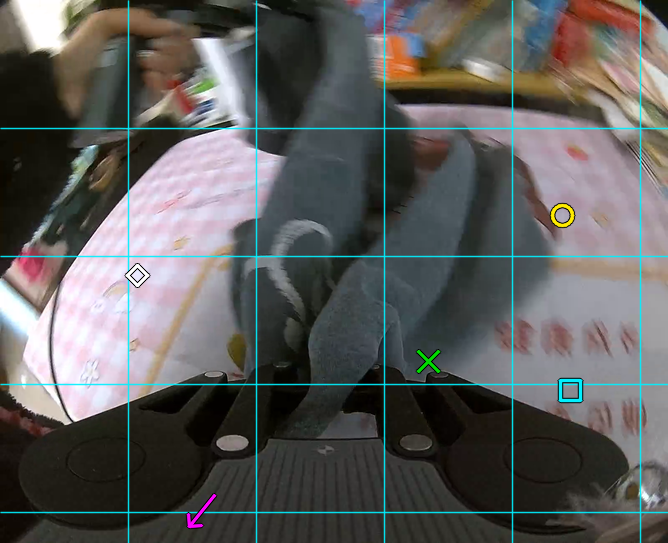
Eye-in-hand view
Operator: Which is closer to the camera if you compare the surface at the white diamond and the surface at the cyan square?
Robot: The surface at the cyan square
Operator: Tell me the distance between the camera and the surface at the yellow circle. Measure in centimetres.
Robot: 24.0 cm
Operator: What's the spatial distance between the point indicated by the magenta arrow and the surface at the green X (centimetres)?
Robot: 18.5 cm
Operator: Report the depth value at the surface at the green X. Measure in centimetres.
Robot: 19.3 cm
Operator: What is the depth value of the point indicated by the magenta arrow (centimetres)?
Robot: 3.3 cm
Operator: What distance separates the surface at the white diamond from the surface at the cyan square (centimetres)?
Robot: 46.3 cm
